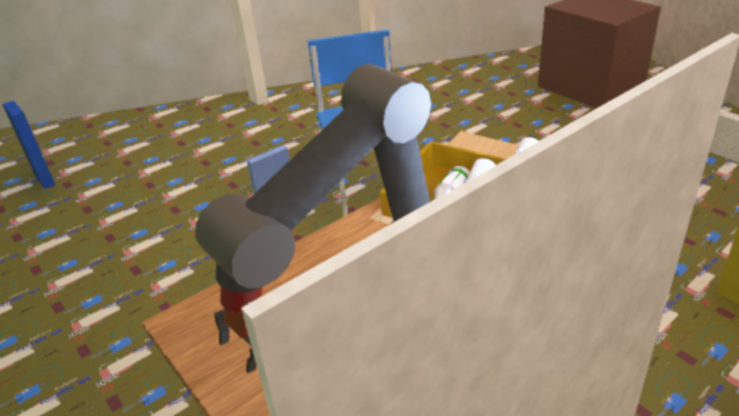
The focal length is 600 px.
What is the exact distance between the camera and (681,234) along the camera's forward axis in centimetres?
138.6

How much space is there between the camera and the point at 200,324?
135.1 centimetres

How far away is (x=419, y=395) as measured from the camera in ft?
2.875

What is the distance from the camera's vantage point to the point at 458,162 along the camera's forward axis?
5.755 feet

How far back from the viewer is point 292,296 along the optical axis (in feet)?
2.033

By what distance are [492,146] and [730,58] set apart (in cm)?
82.6

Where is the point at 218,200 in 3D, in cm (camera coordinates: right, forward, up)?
(-23.2, 95.4, 1.3)

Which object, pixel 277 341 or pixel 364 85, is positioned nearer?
pixel 277 341

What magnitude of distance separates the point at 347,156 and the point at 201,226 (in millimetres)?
247

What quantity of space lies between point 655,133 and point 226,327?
0.841 metres

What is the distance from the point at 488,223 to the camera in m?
0.800

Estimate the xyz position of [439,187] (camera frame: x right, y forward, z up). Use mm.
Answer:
(188, 1586, 57)

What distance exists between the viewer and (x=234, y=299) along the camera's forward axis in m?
0.970

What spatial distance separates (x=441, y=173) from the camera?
1761mm

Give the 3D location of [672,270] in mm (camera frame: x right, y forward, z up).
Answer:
(768, 1459, -160)

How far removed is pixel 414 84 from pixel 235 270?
40.5 centimetres

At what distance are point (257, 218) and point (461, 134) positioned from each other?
46.09 inches

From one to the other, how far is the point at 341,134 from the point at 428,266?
0.315 meters

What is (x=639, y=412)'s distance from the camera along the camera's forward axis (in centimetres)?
210.2
